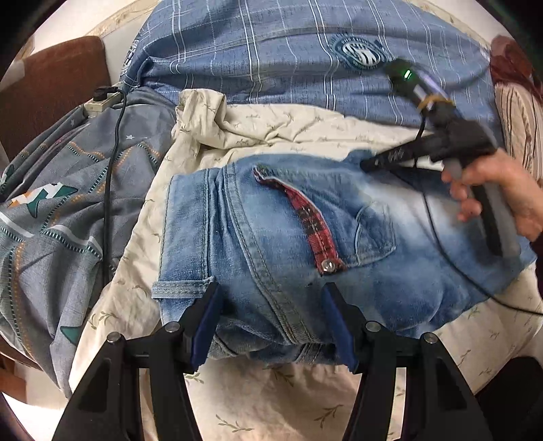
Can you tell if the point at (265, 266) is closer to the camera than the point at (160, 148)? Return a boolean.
True
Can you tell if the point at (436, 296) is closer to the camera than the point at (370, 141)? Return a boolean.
True
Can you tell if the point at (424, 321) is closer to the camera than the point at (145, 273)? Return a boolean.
True
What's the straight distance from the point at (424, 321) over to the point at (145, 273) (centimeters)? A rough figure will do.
23 centimeters
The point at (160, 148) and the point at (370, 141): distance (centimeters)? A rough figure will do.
35 centimeters
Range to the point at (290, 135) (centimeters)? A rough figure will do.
34 centimeters
